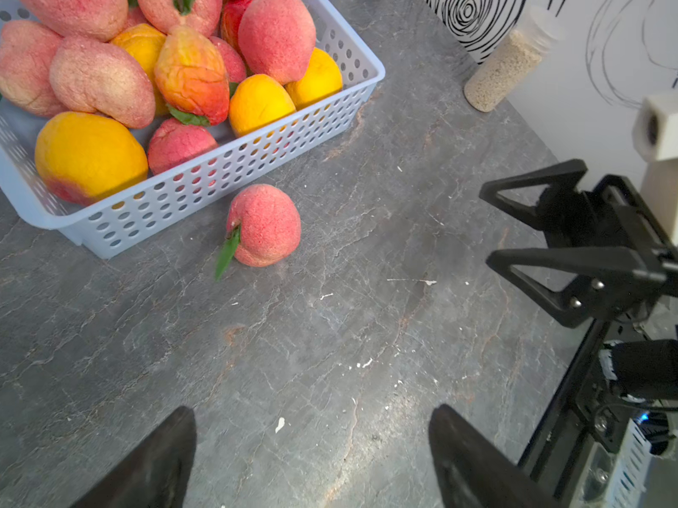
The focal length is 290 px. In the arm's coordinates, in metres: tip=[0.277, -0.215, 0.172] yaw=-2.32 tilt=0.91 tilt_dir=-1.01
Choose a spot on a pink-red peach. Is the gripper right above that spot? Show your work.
Pink-red peach: at (98, 78)
Spot straight below the gripper: (249, 398)
Gap right in the picture ≈ -0.132 m
Gap up in the picture ≈ 0.194 m
Picture right, in the arm's axes = (cos(yaw), sin(yaw)) = (cos(-2.32), sin(-2.32)) = (-0.681, -0.732)
Picture up, in the arm's axes = (-sin(yaw), cos(yaw)) = (0.732, -0.681)
Move = gap right × picture right + gap up × picture up = -0.132 × (-0.681, -0.732) + 0.194 × (0.732, -0.681) = (0.232, -0.035) m
Goal = tip + move = (0.277, -0.215) + (0.232, -0.035) = (0.509, -0.250) m
Length of the move = √(0.232² + (-0.035)²) = 0.235 m
Lined up (within 0.02 m)? 0.235 ≥ 0.02, so no
